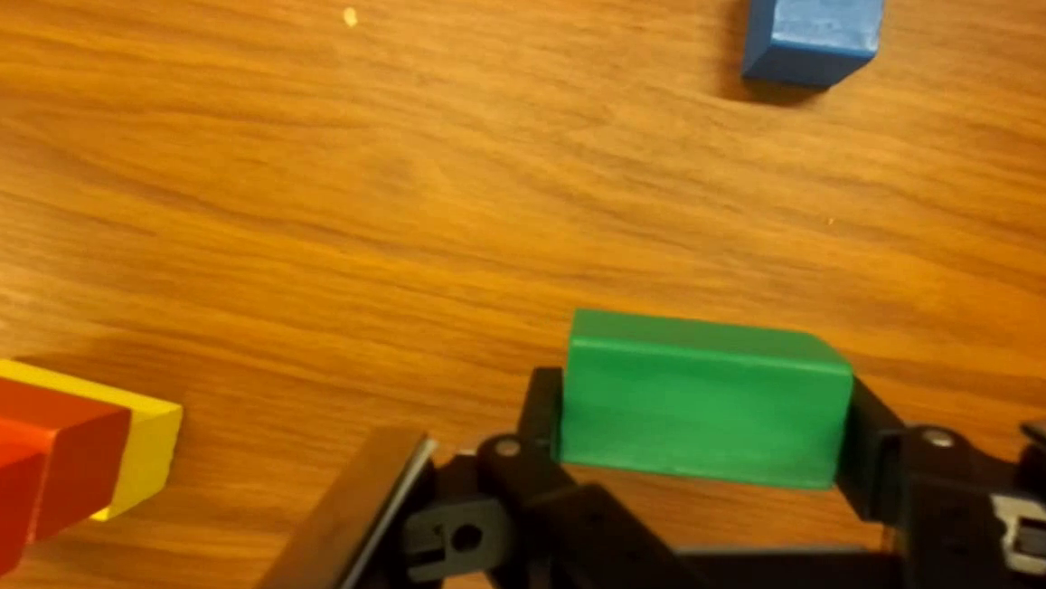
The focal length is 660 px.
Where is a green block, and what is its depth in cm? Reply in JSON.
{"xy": [701, 399], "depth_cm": 14.8}
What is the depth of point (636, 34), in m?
0.226
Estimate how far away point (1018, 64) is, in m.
0.228
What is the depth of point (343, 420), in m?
0.236
